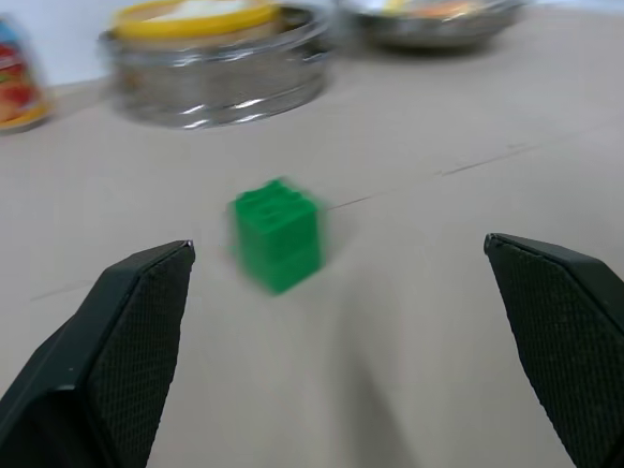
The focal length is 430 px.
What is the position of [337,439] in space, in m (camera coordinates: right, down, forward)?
(0.009, 0.072, 0.147)

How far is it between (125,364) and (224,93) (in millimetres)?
329

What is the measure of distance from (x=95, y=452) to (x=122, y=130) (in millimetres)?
376

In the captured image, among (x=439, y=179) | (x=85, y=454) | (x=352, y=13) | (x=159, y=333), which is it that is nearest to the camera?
(x=85, y=454)

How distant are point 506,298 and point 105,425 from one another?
8.3 cm

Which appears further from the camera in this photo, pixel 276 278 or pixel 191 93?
pixel 191 93

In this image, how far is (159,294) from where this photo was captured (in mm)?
80

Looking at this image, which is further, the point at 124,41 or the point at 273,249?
the point at 124,41

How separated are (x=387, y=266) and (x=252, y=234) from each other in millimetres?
72

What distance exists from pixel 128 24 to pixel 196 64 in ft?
0.284

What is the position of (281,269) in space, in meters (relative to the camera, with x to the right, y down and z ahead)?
(-0.014, 0.017, 0.195)

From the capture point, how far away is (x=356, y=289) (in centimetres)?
20.5

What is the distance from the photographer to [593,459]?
67 millimetres

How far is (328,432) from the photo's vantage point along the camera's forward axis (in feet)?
0.492

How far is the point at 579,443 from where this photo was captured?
0.070m

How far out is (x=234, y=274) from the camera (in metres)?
0.220

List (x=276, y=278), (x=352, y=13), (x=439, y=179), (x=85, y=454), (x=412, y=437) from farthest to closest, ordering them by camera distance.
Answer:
(x=352, y=13) → (x=439, y=179) → (x=276, y=278) → (x=412, y=437) → (x=85, y=454)

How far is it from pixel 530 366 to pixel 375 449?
7.8 centimetres

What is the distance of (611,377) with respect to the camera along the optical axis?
63mm

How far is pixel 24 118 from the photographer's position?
1.224 feet

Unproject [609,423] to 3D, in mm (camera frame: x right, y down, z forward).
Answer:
(45, 28, 63)

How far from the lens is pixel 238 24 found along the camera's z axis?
0.355m
